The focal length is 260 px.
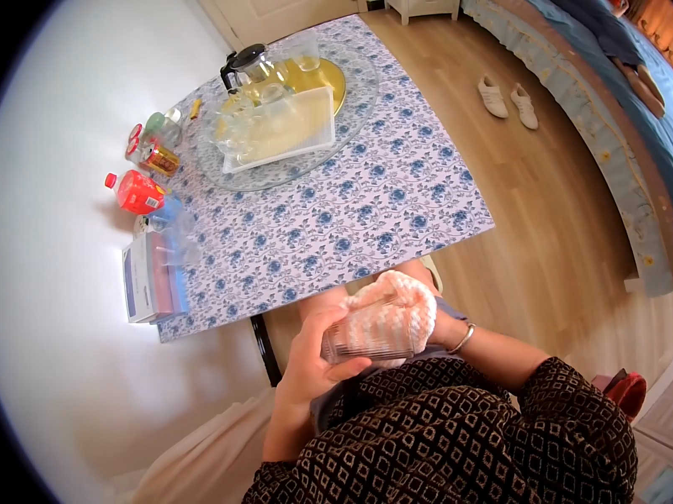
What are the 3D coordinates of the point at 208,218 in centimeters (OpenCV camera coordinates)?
(-29.5, -7.7, 53.7)

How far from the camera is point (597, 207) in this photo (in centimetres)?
81.2

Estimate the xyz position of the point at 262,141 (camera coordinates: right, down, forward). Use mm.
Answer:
(-164, -235, 502)

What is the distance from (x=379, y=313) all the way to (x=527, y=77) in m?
1.747

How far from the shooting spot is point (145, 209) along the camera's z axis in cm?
45.5

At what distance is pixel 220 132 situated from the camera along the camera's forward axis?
1.433 feet

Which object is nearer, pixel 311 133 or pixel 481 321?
pixel 311 133

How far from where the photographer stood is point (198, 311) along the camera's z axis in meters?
0.513

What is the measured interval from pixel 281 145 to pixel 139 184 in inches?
13.08

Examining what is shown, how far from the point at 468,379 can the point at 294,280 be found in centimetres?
33.1

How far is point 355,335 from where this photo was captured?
26.5 cm

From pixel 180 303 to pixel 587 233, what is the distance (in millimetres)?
1619

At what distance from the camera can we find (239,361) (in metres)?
0.819

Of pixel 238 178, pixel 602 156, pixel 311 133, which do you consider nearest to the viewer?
pixel 311 133

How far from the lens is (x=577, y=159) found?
860 mm

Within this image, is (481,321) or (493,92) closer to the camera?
(481,321)

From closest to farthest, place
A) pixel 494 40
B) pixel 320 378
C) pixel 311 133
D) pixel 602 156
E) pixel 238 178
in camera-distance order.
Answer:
pixel 320 378 < pixel 311 133 < pixel 238 178 < pixel 602 156 < pixel 494 40

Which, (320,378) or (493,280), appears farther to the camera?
(493,280)

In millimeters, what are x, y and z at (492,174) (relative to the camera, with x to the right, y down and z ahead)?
(673, -345, 947)

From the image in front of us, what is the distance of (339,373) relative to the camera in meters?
0.255

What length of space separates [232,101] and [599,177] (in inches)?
66.26

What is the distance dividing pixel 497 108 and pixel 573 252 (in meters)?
0.793

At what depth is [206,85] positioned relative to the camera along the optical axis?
67.1cm
